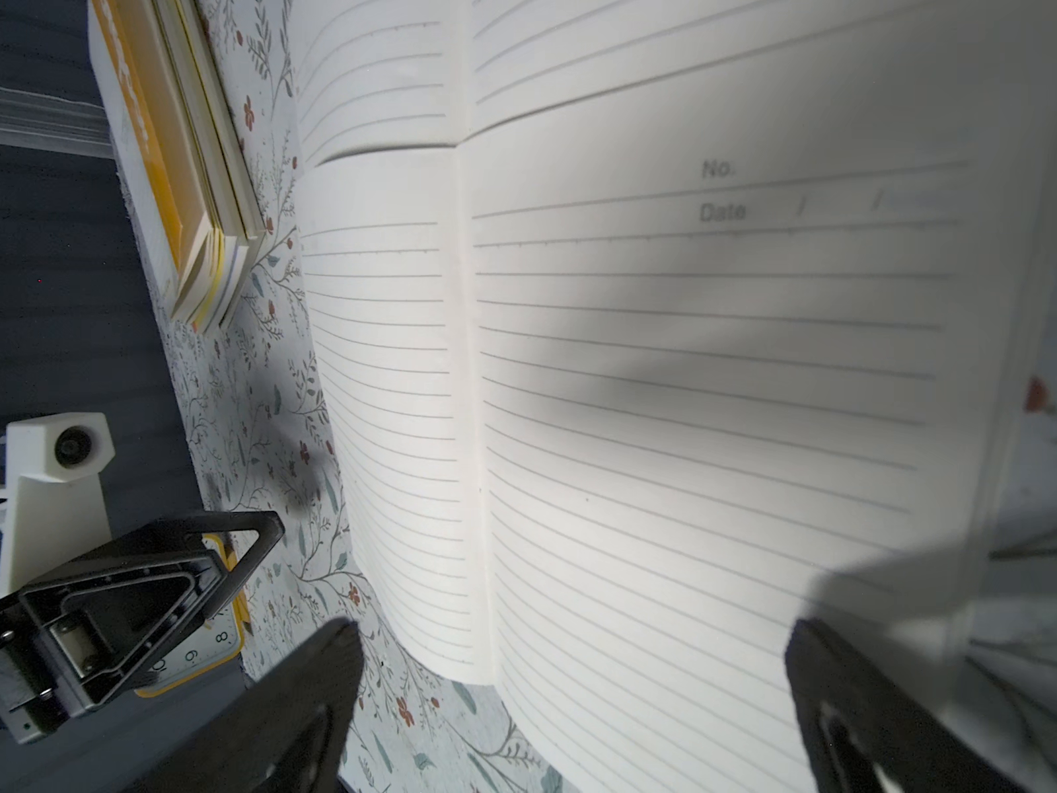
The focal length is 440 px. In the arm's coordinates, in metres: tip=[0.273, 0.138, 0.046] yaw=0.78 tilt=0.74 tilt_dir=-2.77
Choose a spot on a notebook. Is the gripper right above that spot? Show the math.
Notebook: at (684, 386)
Spot straight below the gripper: (670, 560)
Error right in the image ≈ 0.002 m
Error up in the image ≈ 0.047 m
Image right, in the arm's axes = (cos(yaw), sin(yaw)) = (cos(0.78), sin(0.78)) = (0.711, 0.703)
Image up, in the arm's axes = (-sin(yaw), cos(yaw)) = (-0.703, 0.711)
Move = error right × image right + error up × image up = 0.002 × (0.711, 0.703) + 0.047 × (-0.703, 0.711) = (-0.032, 0.035) m
Goal = tip + move = (0.273, 0.138) + (-0.032, 0.035) = (0.241, 0.173) m
Length of the move = √((-0.032)² + 0.035²) = 0.047 m
Lined up (within 0.02 m)? 0.047 ≥ 0.02, so no
